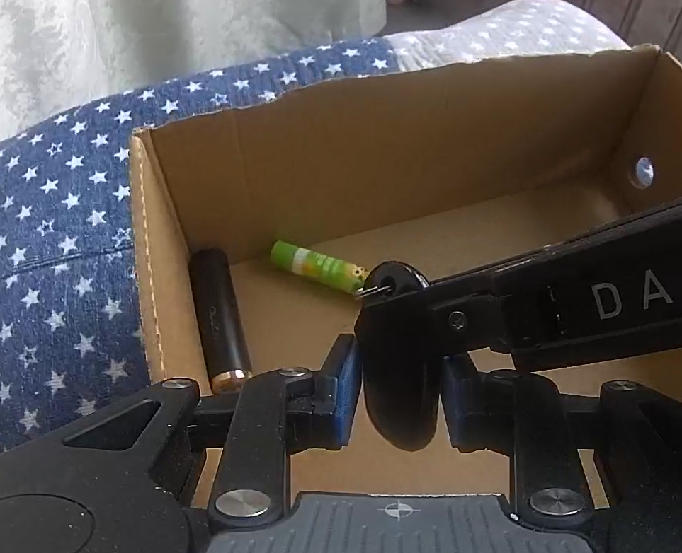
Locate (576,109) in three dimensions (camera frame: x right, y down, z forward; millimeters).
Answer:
(135, -95, 273)

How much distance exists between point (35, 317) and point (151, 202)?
0.450 feet

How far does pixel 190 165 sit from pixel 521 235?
0.640ft

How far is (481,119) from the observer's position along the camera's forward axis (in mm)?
262

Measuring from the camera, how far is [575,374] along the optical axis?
0.260 meters

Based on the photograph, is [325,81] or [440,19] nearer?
[325,81]

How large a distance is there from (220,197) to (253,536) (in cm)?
20.6

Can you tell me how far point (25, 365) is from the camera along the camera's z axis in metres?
0.254

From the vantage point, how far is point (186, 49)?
78.1 cm

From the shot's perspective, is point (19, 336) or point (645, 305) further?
point (19, 336)

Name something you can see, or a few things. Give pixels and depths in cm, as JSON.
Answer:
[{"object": "cardboard box", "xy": [399, 154], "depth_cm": 26.4}, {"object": "blue star-patterned cloth", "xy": [44, 240], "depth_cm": 29.8}, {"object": "fob", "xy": [401, 395], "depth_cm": 12.7}]

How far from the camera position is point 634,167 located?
30.3cm

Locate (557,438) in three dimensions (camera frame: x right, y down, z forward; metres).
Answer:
(0.034, 0.027, 0.077)

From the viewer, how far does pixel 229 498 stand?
0.220 ft

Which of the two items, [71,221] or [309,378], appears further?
[71,221]

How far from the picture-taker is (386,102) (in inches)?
9.18

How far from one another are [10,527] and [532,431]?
0.261 feet

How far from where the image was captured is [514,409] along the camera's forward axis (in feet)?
0.293
